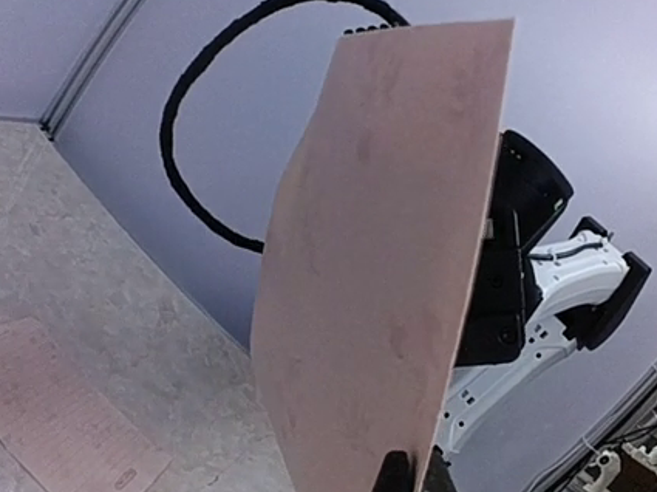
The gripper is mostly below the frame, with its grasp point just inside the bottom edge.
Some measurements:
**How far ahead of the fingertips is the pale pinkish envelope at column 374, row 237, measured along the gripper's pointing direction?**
About 0.040 m.

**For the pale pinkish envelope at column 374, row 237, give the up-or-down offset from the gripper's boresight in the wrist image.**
0.028 m up.

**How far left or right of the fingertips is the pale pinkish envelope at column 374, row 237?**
0.008 m to the left.

